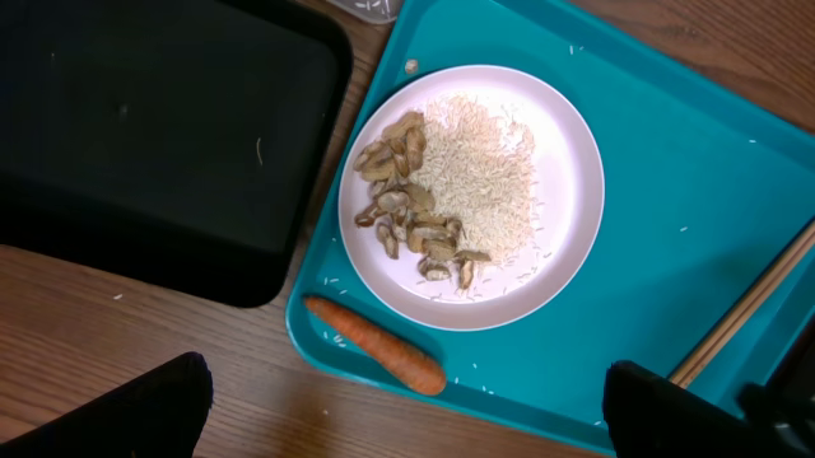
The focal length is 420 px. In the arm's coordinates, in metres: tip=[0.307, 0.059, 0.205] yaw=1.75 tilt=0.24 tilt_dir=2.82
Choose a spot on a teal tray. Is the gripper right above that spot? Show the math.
Teal tray: pixel (708, 163)
Going straight down, the gripper lands at: (373, 208)
Gap right in the picture: about 0.259 m
Gap up in the picture: about 0.033 m
Picture right, in the arm's axes = (cos(yaw), sin(yaw)) = (cos(1.75), sin(1.75)) = (-0.178, 0.984)
Picture up, in the arm's axes = (-sin(yaw), cos(yaw)) = (-0.984, -0.178)
Move = gap right * picture right + gap up * picture up = 0.259 * (-0.178, 0.984) + 0.033 * (-0.984, -0.178) = (-0.079, 0.249) m
Target = tip + move = (0.307, 0.059) + (-0.079, 0.249) = (0.228, 0.308) m
Distance to move = sqrt((-0.079)^2 + 0.249^2) = 0.261 m
Lined up (within 0.02 m)? 0.261 >= 0.02, so no
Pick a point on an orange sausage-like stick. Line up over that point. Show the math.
Orange sausage-like stick: pixel (411, 367)
Going straight down, the gripper lands at: (373, 208)
Gap right in the picture: about 0.027 m
Gap up in the picture: about -0.118 m
Picture right, in the arm's axes = (cos(yaw), sin(yaw)) = (cos(1.75), sin(1.75)) = (-0.178, 0.984)
Picture up, in the arm's axes = (-sin(yaw), cos(yaw)) = (-0.984, -0.178)
Move = gap right * picture right + gap up * picture up = 0.027 * (-0.178, 0.984) + (-0.118) * (-0.984, -0.178) = (0.111, 0.048) m
Target = tip + move = (0.307, 0.059) + (0.111, 0.048) = (0.418, 0.107) m
Distance to move = sqrt(0.111^2 + 0.048^2) = 0.121 m
Lined up already (within 0.02 m)? 0.121 >= 0.02, so no
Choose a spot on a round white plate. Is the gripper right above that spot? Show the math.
Round white plate: pixel (513, 288)
Going straight down, the gripper lands at: (373, 208)
Gap right in the picture: about 0.109 m
Gap up in the picture: about -0.065 m
Picture right, in the arm's axes = (cos(yaw), sin(yaw)) = (cos(1.75), sin(1.75)) = (-0.178, 0.984)
Picture up, in the arm's axes = (-sin(yaw), cos(yaw)) = (-0.984, -0.178)
Move = gap right * picture right + gap up * picture up = 0.109 * (-0.178, 0.984) + (-0.065) * (-0.984, -0.178) = (0.045, 0.119) m
Target = tip + move = (0.307, 0.059) + (0.045, 0.119) = (0.352, 0.178) m
Distance to move = sqrt(0.045^2 + 0.119^2) = 0.127 m
Lined up (within 0.02 m)? 0.127 >= 0.02, so no
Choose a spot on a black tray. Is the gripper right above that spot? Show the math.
Black tray: pixel (150, 83)
Going straight down, the gripper lands at: (373, 208)
Gap right in the picture: about -0.141 m
Gap up in the picture: about 0.081 m
Picture right, in the arm's axes = (cos(yaw), sin(yaw)) = (cos(1.75), sin(1.75)) = (-0.178, 0.984)
Picture up, in the arm's axes = (-sin(yaw), cos(yaw)) = (-0.984, -0.178)
Move = gap right * picture right + gap up * picture up = -0.141 * (-0.178, 0.984) + 0.081 * (-0.984, -0.178) = (-0.055, -0.153) m
Target = tip + move = (0.307, 0.059) + (-0.055, -0.153) = (0.252, -0.094) m
Distance to move = sqrt((-0.055)^2 + (-0.153)^2) = 0.163 m
Lined up (within 0.02 m)? 0.163 >= 0.02, so no
